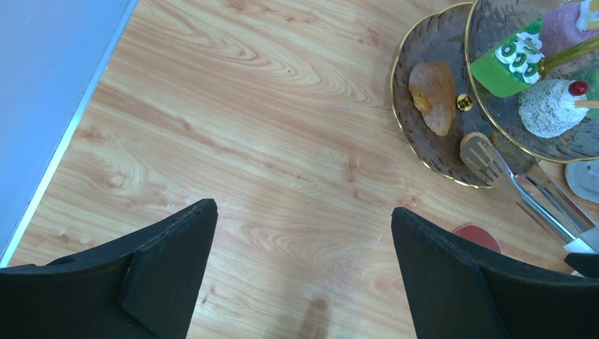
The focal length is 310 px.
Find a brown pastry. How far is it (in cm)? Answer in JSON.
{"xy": [431, 85], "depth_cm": 38.9}
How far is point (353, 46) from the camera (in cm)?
40.3
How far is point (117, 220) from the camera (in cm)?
35.0
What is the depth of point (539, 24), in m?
0.270
